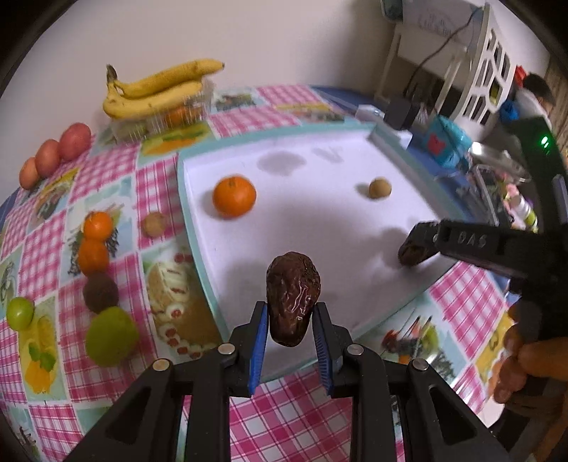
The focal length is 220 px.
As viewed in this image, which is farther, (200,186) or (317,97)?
(317,97)

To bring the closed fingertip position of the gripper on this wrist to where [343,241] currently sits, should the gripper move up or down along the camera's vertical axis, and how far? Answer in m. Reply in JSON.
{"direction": "up", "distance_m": 0.042}

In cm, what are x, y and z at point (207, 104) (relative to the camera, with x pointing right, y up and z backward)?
(-13.1, 23.8, -28.2)

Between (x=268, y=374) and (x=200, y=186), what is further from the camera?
(x=200, y=186)

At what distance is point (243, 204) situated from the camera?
0.589ft

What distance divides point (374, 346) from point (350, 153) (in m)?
0.246

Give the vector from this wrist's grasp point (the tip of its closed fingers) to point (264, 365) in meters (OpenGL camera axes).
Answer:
(-0.016, -0.048, -0.010)

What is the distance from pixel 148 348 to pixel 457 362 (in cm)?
28.3

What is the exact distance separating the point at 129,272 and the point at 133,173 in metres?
0.142

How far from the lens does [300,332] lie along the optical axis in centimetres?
10.7

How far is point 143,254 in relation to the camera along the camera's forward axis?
0.173 meters

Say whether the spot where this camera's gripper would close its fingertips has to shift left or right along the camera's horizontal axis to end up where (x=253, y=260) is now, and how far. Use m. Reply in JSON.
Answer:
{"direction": "left", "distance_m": 0.028}

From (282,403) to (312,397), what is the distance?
0.073 ft

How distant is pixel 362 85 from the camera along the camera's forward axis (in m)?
0.499

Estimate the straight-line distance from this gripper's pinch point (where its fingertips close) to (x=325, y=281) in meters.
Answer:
0.058

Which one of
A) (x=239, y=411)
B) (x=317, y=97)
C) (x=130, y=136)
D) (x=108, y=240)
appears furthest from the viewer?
(x=317, y=97)

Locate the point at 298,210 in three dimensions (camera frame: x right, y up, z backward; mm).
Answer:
(11, 38, -212)

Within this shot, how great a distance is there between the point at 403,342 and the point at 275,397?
117 millimetres

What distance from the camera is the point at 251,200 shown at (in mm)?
185

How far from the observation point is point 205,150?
21.6 cm

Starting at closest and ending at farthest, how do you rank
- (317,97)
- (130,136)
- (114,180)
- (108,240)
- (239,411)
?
(239,411)
(108,240)
(114,180)
(130,136)
(317,97)

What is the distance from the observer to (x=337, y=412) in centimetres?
12.6

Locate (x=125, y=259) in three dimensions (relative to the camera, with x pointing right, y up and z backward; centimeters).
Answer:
(-15.7, -1.0, -16.8)

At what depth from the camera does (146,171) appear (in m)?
0.222

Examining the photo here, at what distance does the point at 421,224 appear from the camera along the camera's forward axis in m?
0.170

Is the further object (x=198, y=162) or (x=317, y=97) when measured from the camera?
(x=317, y=97)

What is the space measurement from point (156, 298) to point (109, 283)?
4.4 cm
